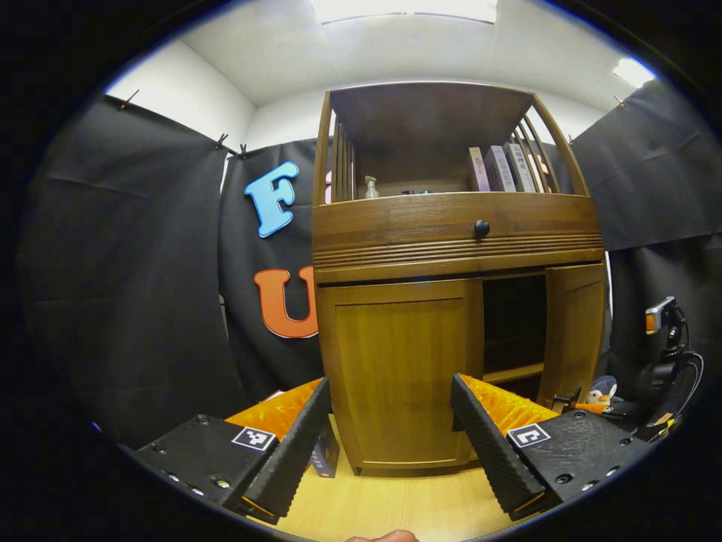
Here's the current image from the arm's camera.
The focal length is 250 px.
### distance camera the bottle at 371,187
71 cm

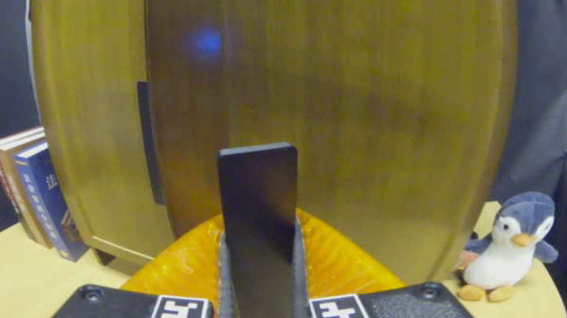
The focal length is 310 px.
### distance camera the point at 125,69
28 cm

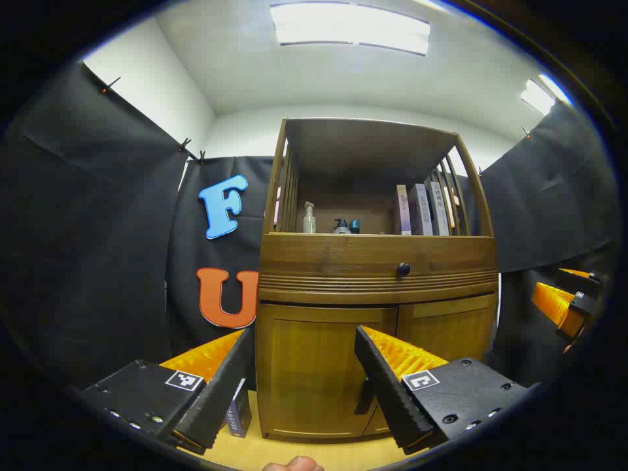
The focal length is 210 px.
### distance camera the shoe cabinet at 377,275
35 cm

